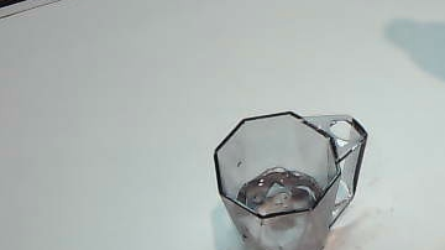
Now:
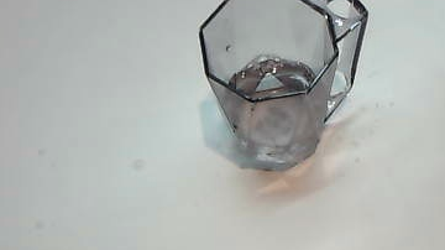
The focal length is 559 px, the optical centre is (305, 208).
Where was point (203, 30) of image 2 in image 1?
[217, 152]
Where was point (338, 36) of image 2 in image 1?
[340, 156]
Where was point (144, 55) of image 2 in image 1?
[160, 165]
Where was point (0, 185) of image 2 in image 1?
out of view
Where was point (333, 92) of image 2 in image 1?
[336, 200]
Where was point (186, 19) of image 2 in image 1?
[200, 132]
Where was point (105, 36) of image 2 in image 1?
[125, 148]
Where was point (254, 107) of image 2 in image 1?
[262, 221]
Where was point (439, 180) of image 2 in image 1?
out of view
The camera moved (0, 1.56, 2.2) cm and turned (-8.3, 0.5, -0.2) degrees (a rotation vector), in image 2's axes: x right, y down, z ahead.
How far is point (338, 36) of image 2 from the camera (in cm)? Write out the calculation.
In image 1: (340, 156)
Lens distortion: small
With the camera's turn undone = (340, 156) rotated by (8.3, -0.5, 0.2) degrees = (336, 73)
Shift in y = 73 − 36 = 37 px
Pixels from centre = 73 − 208 = -135 px
Depth = (focal length × move down − pixels from centre × move ahead) ÷ shift = (559 × 1.56 − (-135) × 2.2) ÷ 37 = (872.04 − (-297)) ÷ 37 = 1169.04 ÷ 37 = 31.6 cm
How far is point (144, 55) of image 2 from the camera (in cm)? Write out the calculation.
In image 1: (160, 165)
Lens distortion: small
With the camera's turn undone = (160, 165) rotated by (8.3, -0.5, 0.2) degrees = (152, 81)
Shift in y = 81 − 55 = 26 px
Pixels from centre = 81 − 208 = -127 px
Depth = (focal length × move down − pixels from centre × move ahead) ÷ shift = (559 × 1.56 − (-127) × 2.2) ÷ 26 = (872.04 − (-279.4)) ÷ 26 = 1151.44 ÷ 26 = 44.3 cm
